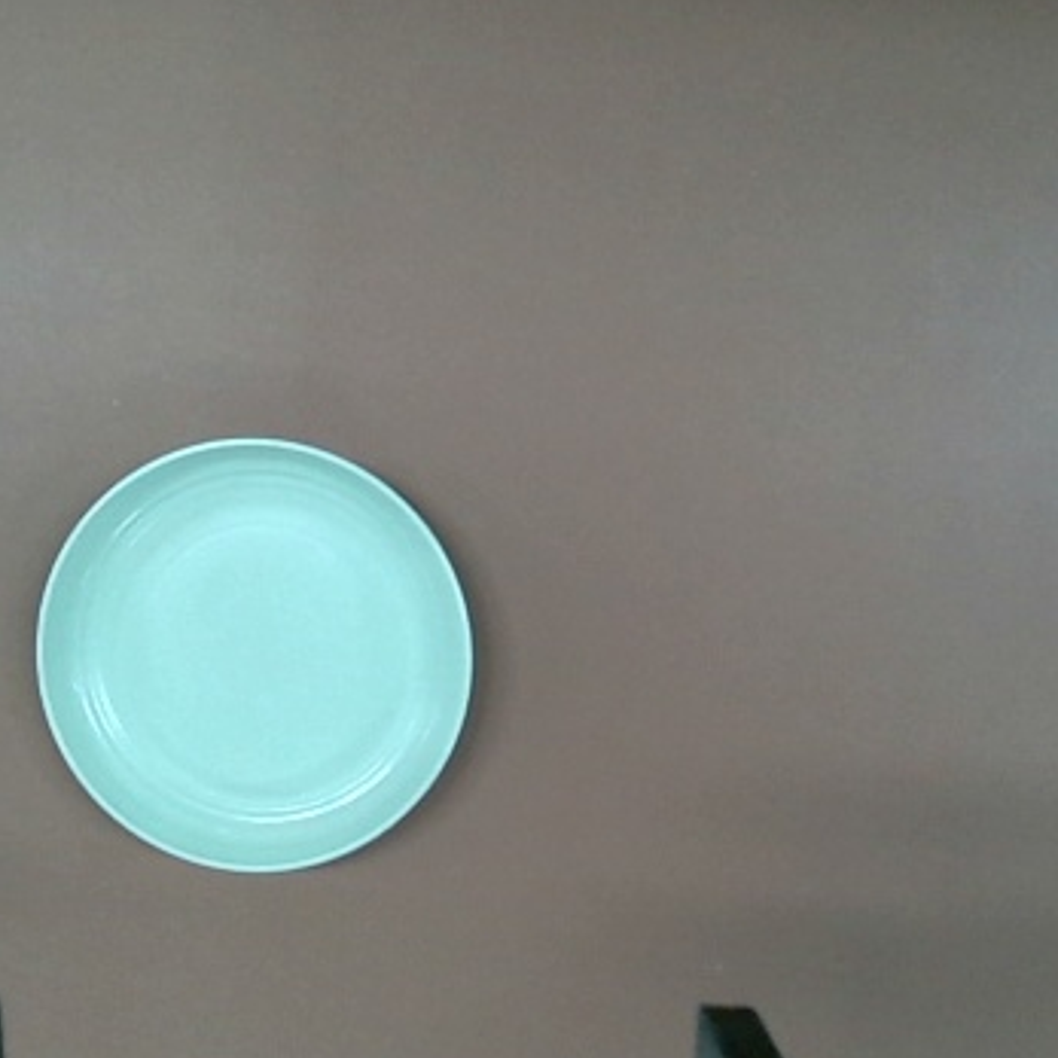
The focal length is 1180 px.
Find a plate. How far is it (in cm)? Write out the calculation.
Pixel: (251, 626)
Edge pixels: (38, 655), (471, 655)
Apparent size = 471 - 38 = 433 px
Physical size ≈ 19.8 cm
Distance = focal length * physical size / apparent size = 1180 * 19.8 / 433 = 54.0 cm
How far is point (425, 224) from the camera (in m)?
0.54
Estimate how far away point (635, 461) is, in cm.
54.7
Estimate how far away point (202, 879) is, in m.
0.57
